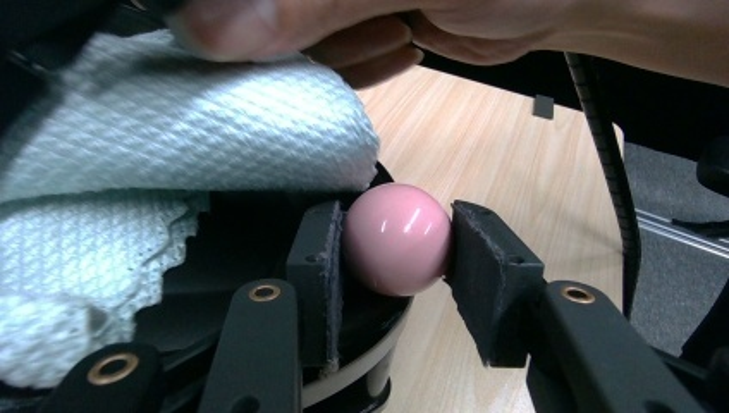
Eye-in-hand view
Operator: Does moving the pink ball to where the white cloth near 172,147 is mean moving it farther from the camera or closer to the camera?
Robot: closer
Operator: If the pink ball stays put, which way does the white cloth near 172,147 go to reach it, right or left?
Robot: right
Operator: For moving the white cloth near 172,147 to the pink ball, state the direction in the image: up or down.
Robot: down
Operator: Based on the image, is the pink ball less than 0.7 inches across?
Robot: no
